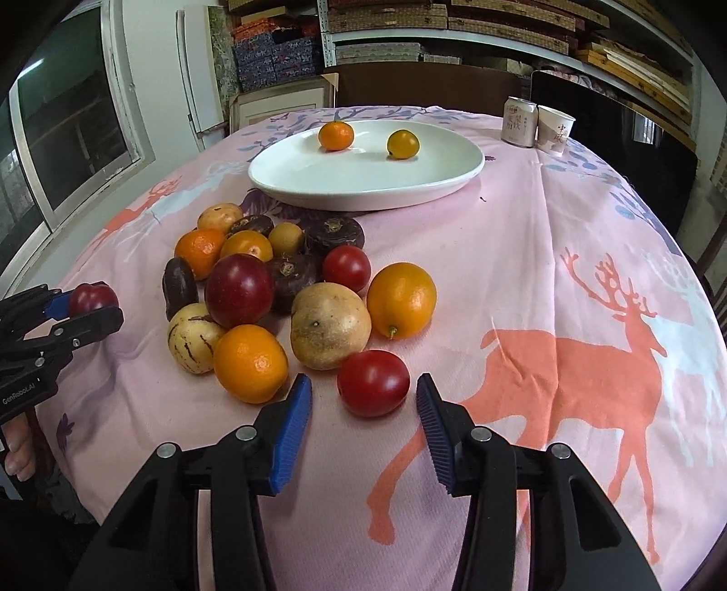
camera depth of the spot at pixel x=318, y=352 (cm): 12.0
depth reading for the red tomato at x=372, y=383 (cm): 10.9
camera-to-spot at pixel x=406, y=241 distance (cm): 20.4
